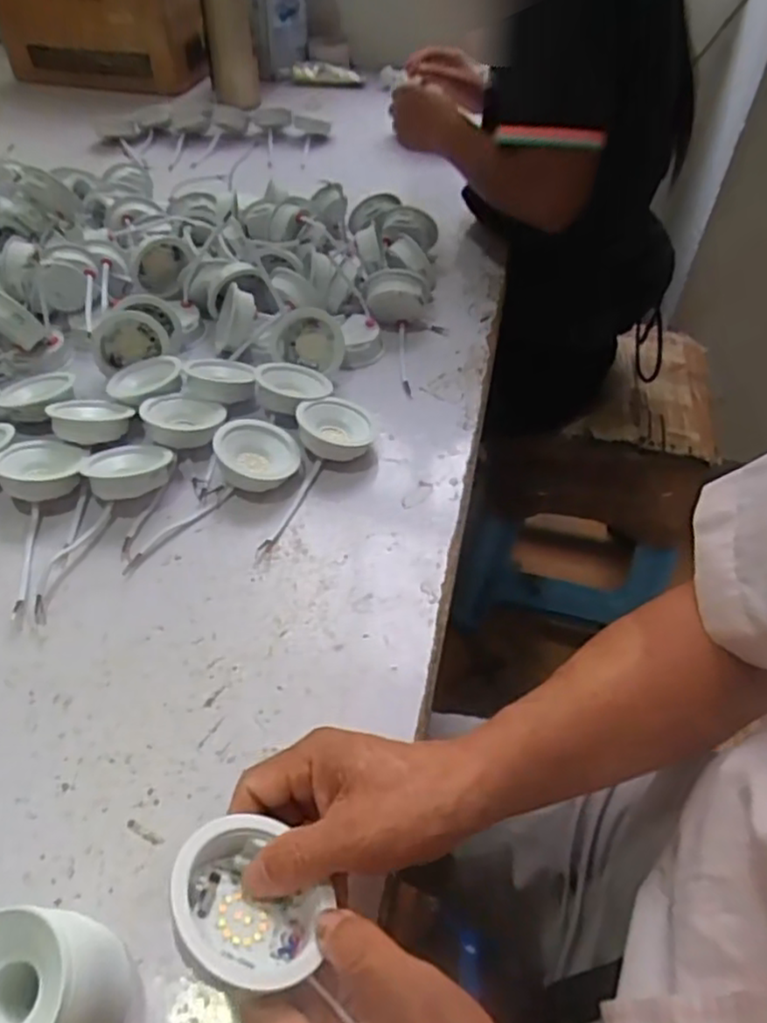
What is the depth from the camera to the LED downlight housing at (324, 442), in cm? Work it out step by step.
Edge pixels: (305, 401), (261, 557)
True span parallel to the image plane ≈ 13.1 cm
Span in the image = √((305 - 261)² + (557 - 401)²) = 162 px
Focal length ≈ 690 px
Distance = focal length × true span / span in the image = 690 × 13.1 / 162 = 55.8 cm
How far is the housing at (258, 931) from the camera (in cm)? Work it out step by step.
Edge pixels: (253, 814), (253, 994)
True span parallel to the image plane ≈ 7.9 cm
Span in the image = 994 - 814 = 180 px
Distance = focal length × true span / span in the image = 690 × 7.9 / 180 = 30.3 cm
